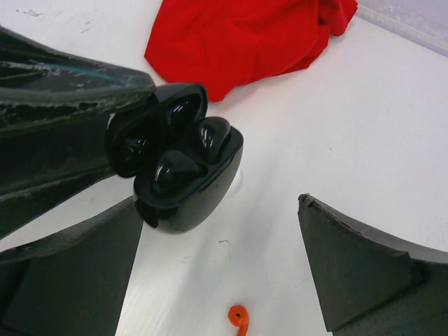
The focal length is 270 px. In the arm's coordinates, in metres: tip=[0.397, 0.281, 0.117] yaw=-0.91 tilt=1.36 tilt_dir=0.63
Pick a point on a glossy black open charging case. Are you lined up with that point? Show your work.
Glossy black open charging case: at (183, 183)
Where the gripper would land if lowered vertically: (220, 199)
Offset right in the picture: about -0.020 m
Offset up in the picture: about -0.017 m (measured parallel to the ground, though from here the point appears above the landing spot)
Picture right, in the arm's axes = (cos(yaw), sin(yaw)) = (cos(-0.91), sin(-0.91)) = (0.614, -0.790)
Picture up, in the arm's axes = (-sin(yaw), cos(yaw)) = (0.790, 0.614)
Move = offset right * picture right + offset up * picture up = -0.020 * (0.614, -0.790) + (-0.017) * (0.790, 0.614) = (-0.026, 0.005) m
New position = tip + move = (0.397, 0.281) + (-0.026, 0.005) = (0.371, 0.286) m
Distance to move = sqrt((-0.026)^2 + 0.005^2) = 0.026 m
Lined up (within 0.02 m)? 0.026 >= 0.02, so no
